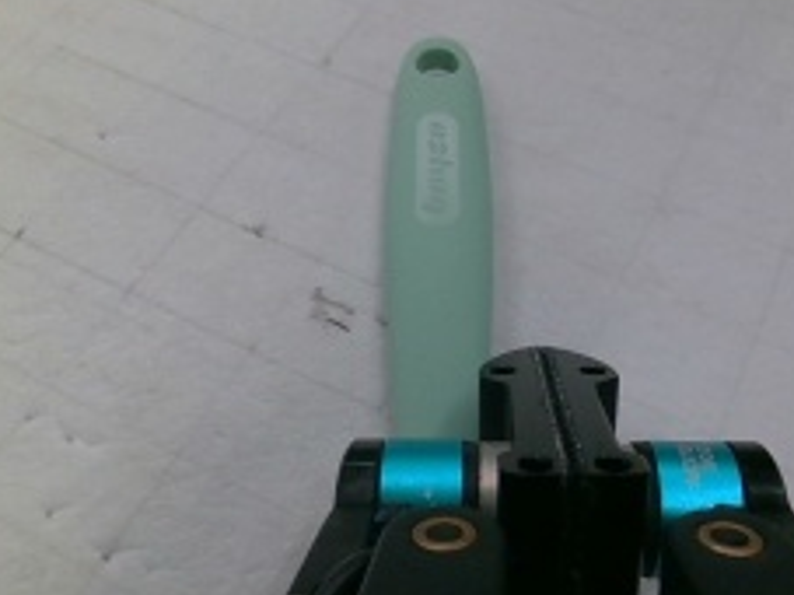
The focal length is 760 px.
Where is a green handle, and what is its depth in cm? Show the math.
Location: (438, 236)
Endpoints: (386, 238), (491, 238)
Apparent size = 491 − 386 = 105 px
True size ≈ 1.8 cm
Depth = focal length × true size ÷ apparent size = 760 × 1.8 ÷ 105 = 13.0 cm
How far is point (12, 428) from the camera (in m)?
0.113
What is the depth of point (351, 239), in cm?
13.1
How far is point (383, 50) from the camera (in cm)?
15.3
